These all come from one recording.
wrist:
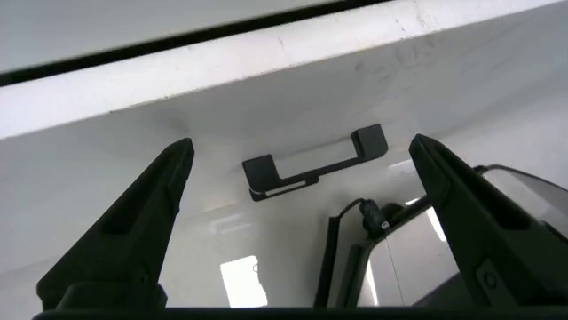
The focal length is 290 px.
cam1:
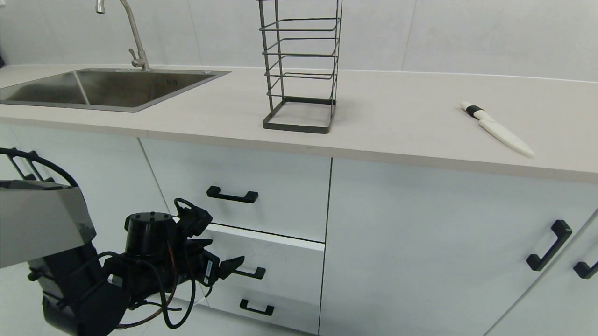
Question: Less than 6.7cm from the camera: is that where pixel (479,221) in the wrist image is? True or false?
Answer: False

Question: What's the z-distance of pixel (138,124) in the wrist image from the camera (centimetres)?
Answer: 11.1cm

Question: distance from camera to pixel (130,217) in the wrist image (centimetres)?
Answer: 8.6cm

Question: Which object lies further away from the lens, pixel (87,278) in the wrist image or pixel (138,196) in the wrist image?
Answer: Pixel (138,196) in the wrist image

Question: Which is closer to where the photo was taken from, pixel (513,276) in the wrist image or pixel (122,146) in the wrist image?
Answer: Pixel (513,276) in the wrist image

